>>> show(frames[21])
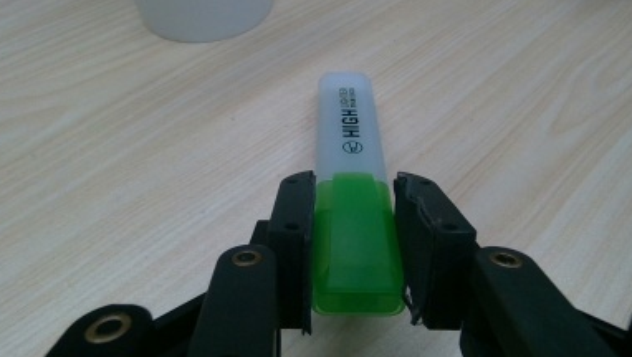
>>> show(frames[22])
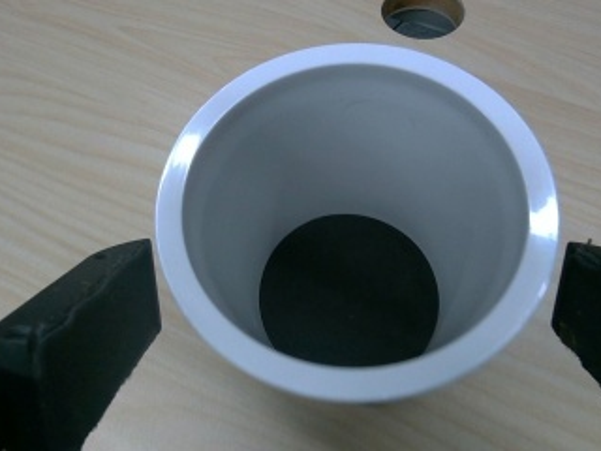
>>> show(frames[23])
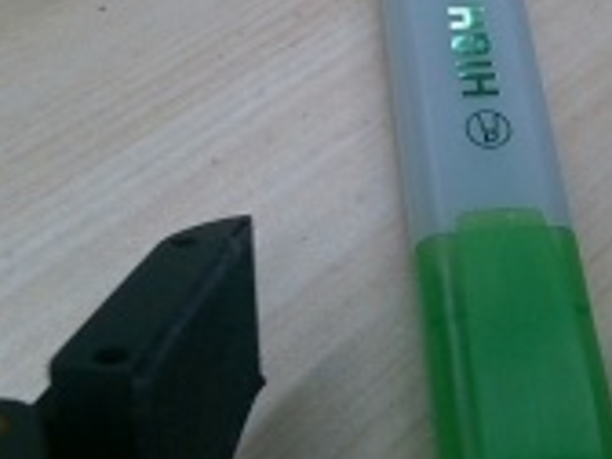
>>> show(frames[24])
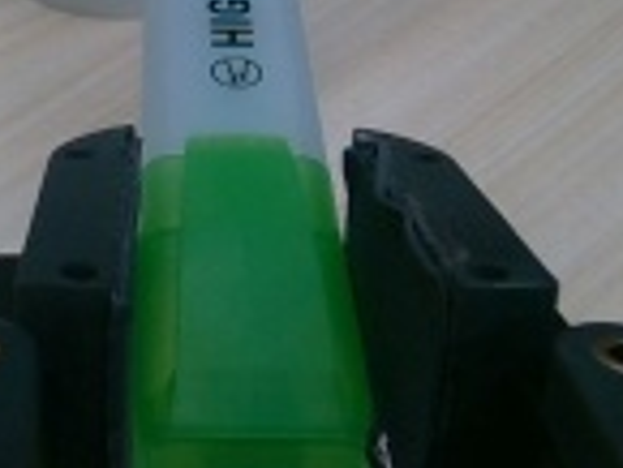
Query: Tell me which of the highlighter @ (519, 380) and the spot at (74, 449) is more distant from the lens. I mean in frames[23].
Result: It would be the highlighter @ (519, 380).
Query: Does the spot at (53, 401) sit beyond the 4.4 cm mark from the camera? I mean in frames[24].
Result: yes
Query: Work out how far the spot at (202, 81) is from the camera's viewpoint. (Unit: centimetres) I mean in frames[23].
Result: It's 15 cm away.
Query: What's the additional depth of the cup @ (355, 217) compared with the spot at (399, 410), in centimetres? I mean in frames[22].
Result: 3 cm behind.
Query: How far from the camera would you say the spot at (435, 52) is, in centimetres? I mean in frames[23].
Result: 13 cm, roughly.
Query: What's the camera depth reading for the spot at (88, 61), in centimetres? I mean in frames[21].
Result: 20 cm.
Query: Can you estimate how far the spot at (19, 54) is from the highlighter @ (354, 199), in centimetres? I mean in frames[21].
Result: Approximately 22 cm.
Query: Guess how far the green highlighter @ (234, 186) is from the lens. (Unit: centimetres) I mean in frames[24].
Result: Around 10 cm.
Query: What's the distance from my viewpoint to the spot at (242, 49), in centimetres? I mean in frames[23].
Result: Approximately 15 cm.
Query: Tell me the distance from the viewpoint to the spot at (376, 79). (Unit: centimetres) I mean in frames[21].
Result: It's 19 cm away.
